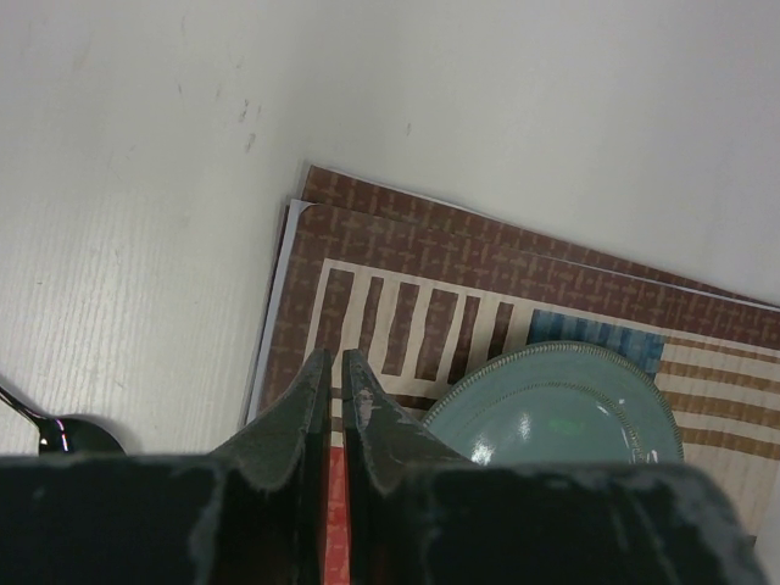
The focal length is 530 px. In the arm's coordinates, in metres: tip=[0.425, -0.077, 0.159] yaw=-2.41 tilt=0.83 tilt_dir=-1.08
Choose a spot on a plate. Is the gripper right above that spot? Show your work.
Plate: pixel (560, 405)
Spot straight below the gripper: (271, 308)
Gap right in the image ≈ 0.181 m
Gap up in the image ≈ -0.069 m
Image right, in the arm's axes = (cos(yaw), sin(yaw)) = (cos(-2.41), sin(-2.41)) = (-0.744, -0.668)
Image up, in the arm's axes = (-sin(yaw), cos(yaw)) = (0.668, -0.744)
Move = gap right * image right + gap up * image up = 0.181 * (-0.744, -0.668) + (-0.069) * (0.668, -0.744) = (-0.181, -0.070) m
Goal = tip + move = (0.425, -0.077) + (-0.181, -0.070) = (0.244, -0.147) m
Length of the move = sqrt((-0.181)^2 + (-0.070)^2) = 0.194 m
Lined up (within 0.02 m)? 0.194 >= 0.02, so no
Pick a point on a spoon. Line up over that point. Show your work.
Spoon: pixel (71, 435)
Spot straight below the gripper: (271, 308)
Gap right in the image ≈ -0.102 m
Gap up in the image ≈ -0.060 m
Image right, in the arm's axes = (cos(yaw), sin(yaw)) = (cos(-2.41), sin(-2.41)) = (-0.744, -0.668)
Image up, in the arm's axes = (-sin(yaw), cos(yaw)) = (0.668, -0.744)
Move = gap right * image right + gap up * image up = -0.102 * (-0.744, -0.668) + (-0.060) * (0.668, -0.744) = (0.036, 0.113) m
Goal = tip + move = (0.425, -0.077) + (0.036, 0.113) = (0.461, 0.036) m
Length of the move = sqrt(0.036^2 + 0.113^2) = 0.119 m
Lined up before moving (within 0.02 m)? 0.119 >= 0.02, so no
